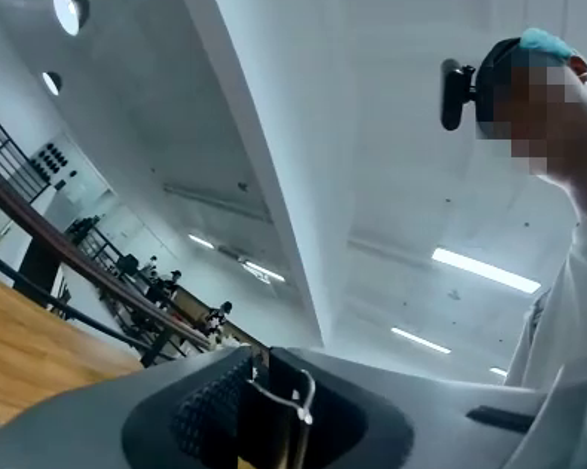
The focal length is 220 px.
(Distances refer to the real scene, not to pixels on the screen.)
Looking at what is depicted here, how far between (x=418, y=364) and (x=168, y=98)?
7.628 m

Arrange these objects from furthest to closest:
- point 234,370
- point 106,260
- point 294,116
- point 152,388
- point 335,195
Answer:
1. point 106,260
2. point 335,195
3. point 294,116
4. point 234,370
5. point 152,388

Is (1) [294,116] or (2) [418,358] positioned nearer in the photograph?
(1) [294,116]

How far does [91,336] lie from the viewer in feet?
2.060

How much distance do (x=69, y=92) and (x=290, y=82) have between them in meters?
5.120

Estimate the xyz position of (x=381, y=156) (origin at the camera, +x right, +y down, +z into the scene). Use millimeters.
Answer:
(1106, -966, 2698)

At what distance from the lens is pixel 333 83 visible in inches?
76.49

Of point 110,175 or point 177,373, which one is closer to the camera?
point 177,373

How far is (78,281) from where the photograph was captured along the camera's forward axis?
3.242m

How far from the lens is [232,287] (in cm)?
584.9

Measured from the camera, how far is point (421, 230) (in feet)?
10.302

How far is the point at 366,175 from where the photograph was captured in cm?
300.4

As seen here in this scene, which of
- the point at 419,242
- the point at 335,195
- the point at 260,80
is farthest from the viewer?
the point at 419,242

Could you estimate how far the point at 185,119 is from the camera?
3372 millimetres

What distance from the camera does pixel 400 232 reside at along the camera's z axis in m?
3.359

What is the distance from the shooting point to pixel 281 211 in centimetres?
190.1

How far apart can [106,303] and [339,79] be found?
498.1 cm

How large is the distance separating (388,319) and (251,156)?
4.979 m

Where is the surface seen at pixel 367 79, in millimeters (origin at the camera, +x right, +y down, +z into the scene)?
(832, -1644, 2121)

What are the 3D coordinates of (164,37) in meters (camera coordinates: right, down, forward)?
(-1.656, -2.739, 2.175)

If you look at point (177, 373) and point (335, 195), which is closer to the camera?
point (177, 373)

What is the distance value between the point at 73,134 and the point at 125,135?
4.049 ft

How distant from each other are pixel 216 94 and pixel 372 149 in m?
2.220
